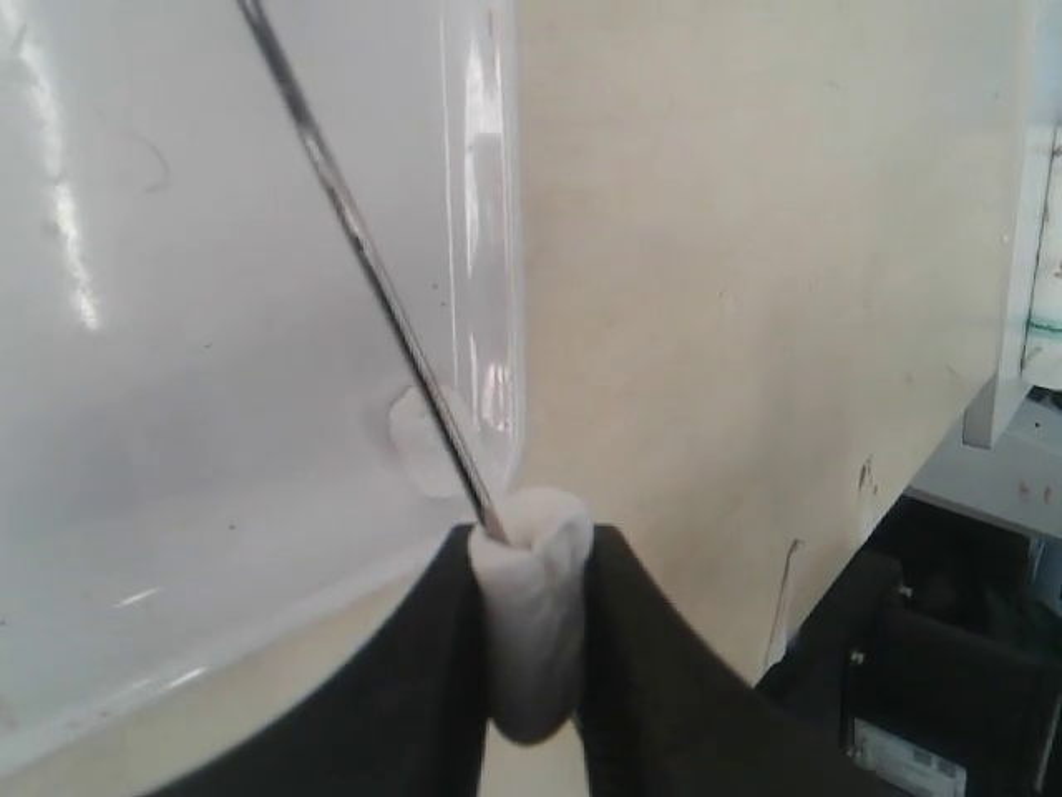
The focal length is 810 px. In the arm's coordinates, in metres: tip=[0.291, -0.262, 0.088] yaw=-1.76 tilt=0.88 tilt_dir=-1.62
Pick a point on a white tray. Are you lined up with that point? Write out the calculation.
White tray: at (204, 485)
Going straight down, the gripper lands at: (218, 446)
Error right in the image ~ -0.004 m
Error up in the image ~ -0.008 m
Image right, in the arm's axes = (cos(yaw), sin(yaw)) = (cos(-1.76), sin(-1.76)) = (-0.188, -0.982)
Image up, in the arm's axes = (-sin(yaw), cos(yaw)) = (0.982, -0.188)
Move = error right * image right + error up * image up = -0.004 * (-0.188, -0.982) + (-0.008) * (0.982, -0.188) = (-0.007, 0.005) m
Goal = tip + move = (0.291, -0.262) + (-0.007, 0.005) = (0.284, -0.257) m
Length of the move = sqrt((-0.007)**2 + 0.005**2) = 0.009 m
Lined up (within 0.02 m)? 0.009 < 0.02, so yes
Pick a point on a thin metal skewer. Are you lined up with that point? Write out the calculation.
Thin metal skewer: at (352, 223)
Going straight down, the gripper lands at: (218, 446)
Error right in the image ~ 0.038 m
Error up in the image ~ 0.044 m
Image right, in the arm's axes = (cos(yaw), sin(yaw)) = (cos(-1.76), sin(-1.76)) = (-0.188, -0.982)
Image up, in the arm's axes = (-sin(yaw), cos(yaw)) = (0.982, -0.188)
Move = error right * image right + error up * image up = 0.038 * (-0.188, -0.982) + 0.044 * (0.982, -0.188) = (0.036, -0.046) m
Goal = tip + move = (0.291, -0.262) + (0.036, -0.046) = (0.327, -0.308) m
Length of the move = sqrt(0.036**2 + (-0.046)**2) = 0.058 m
Lined up (within 0.02 m)? 0.058 >= 0.02, so no
